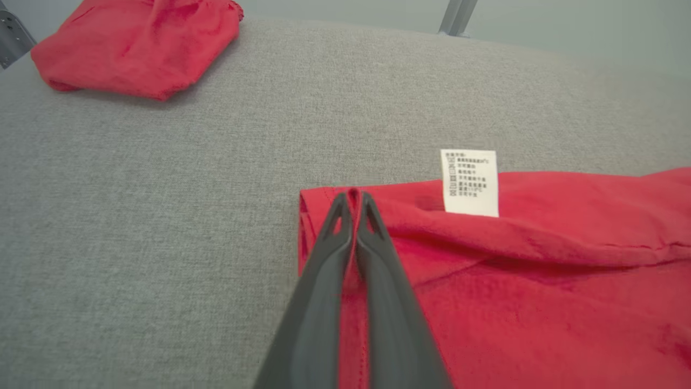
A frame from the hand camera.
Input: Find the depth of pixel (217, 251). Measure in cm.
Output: ~13.3 centimeters
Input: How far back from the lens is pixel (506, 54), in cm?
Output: ~30.9 centimeters
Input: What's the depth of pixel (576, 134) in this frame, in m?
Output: ~0.226 meters
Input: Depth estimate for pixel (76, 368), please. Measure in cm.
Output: ~10.1 centimeters
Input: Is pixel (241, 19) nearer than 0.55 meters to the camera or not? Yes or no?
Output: Yes
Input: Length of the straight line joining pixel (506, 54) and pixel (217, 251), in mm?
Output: ~367 millimeters
